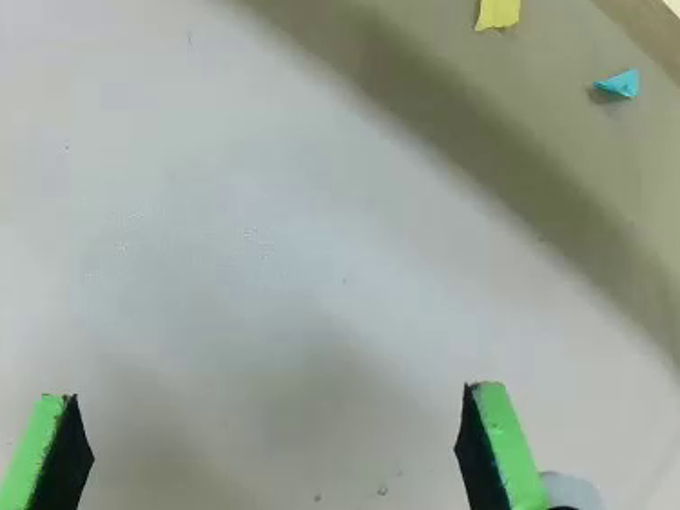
Query: Tell me how far it is between the spot at column 539, row 37 and the teal scrap located at column 615, row 84. Use centimeters.
Result: 5 cm.
Query: Compute the norm of the vector from the spot at column 106, row 129 to the spot at column 390, row 88. Use centimeters.
Result: 12 cm.
Query: What distance separates the spot at column 539, row 37 from the camera? Use centimeters.
Result: 28 cm.
Query: What's the distance to the teal scrap located at column 615, row 84 from the camera position? Use centimeters.
Result: 29 cm.
Query: Answer this for the image: the spot at column 608, row 200 closer to the camera than the spot at column 62, row 39? (yes/no)
Result: No.
Query: How far from the camera would you say the spot at column 106, row 129 is? Use centimeters.
Result: 24 cm.
Query: Straight-line distance, the spot at column 608, row 200 to the spot at column 307, row 313? Use centimeters.
Result: 15 cm.
Query: So how far away from us is the spot at column 173, row 405 in this picture? Use centimeters.
Result: 24 cm.
